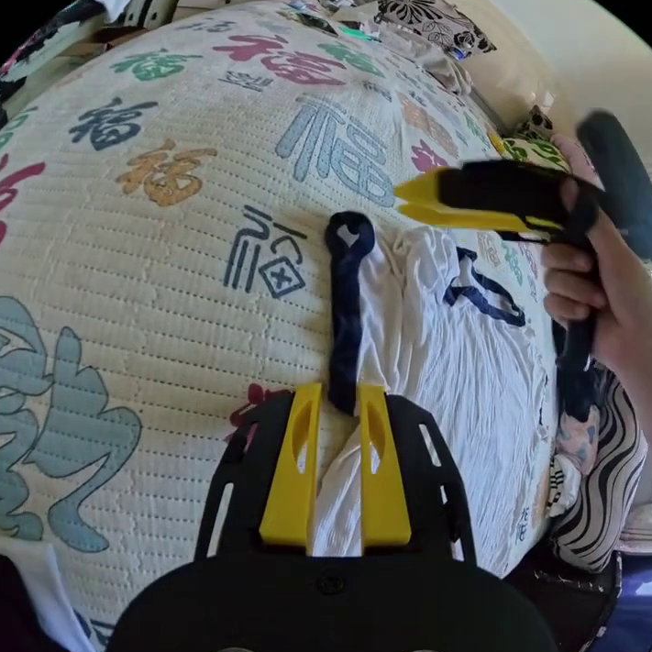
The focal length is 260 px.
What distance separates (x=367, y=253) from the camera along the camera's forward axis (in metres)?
0.222

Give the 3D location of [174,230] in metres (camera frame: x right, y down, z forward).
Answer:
(-0.106, -0.072, 0.163)

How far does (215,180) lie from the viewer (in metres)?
0.184

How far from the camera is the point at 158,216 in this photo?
157mm

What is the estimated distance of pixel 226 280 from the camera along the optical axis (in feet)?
0.585

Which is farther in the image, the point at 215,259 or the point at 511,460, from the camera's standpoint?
the point at 511,460

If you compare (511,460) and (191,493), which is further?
(511,460)

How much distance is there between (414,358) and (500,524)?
1.300 feet

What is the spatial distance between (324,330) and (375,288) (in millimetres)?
65

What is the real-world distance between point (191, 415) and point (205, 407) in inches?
0.45

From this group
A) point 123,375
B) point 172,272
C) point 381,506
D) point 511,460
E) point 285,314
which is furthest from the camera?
point 511,460

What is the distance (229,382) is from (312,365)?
2.55 inches

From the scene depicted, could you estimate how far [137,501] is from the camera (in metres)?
0.114

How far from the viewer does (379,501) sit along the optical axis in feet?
0.197

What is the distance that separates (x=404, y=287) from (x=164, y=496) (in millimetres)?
261

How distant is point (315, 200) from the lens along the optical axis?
0.766 feet

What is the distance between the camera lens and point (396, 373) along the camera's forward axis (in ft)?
0.709

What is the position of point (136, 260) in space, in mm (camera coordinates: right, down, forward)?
(-126, -49, 146)

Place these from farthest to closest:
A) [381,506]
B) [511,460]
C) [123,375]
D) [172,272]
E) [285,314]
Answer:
1. [511,460]
2. [285,314]
3. [172,272]
4. [123,375]
5. [381,506]

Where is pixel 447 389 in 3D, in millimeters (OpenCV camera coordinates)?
(142, 70, 274)

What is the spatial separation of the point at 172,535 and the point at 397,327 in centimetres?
24.7

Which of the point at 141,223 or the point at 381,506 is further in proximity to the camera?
the point at 141,223

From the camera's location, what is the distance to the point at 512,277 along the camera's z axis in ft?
1.534
